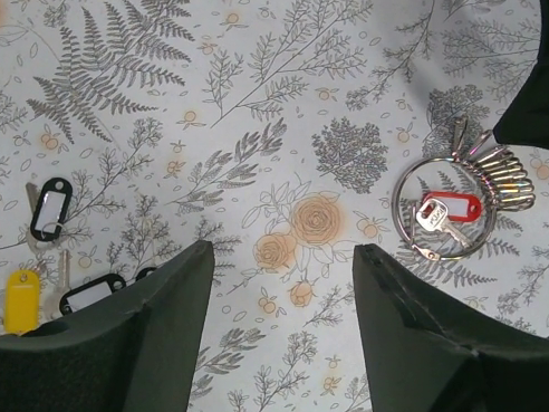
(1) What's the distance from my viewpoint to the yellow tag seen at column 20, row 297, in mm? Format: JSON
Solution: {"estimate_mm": 317}
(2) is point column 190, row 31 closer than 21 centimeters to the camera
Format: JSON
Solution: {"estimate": false}
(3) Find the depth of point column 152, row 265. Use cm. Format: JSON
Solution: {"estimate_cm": 32.7}
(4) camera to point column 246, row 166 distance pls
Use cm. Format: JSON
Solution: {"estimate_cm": 33.7}
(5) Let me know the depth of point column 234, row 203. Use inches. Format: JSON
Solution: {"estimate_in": 13.1}
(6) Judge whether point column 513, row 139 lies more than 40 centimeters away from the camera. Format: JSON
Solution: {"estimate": false}
